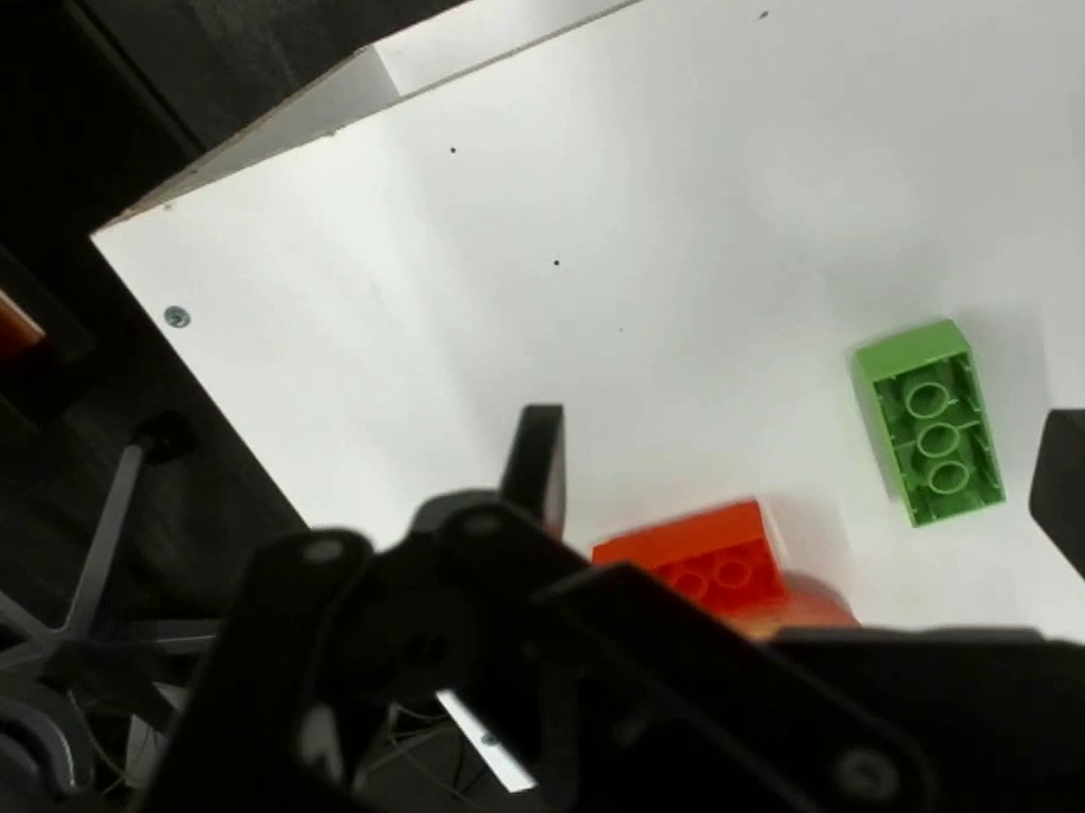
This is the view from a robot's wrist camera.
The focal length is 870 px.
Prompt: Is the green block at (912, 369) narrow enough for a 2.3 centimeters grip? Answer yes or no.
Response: no

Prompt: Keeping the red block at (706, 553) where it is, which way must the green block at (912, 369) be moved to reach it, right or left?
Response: left

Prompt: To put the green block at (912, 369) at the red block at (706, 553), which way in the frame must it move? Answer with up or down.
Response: down

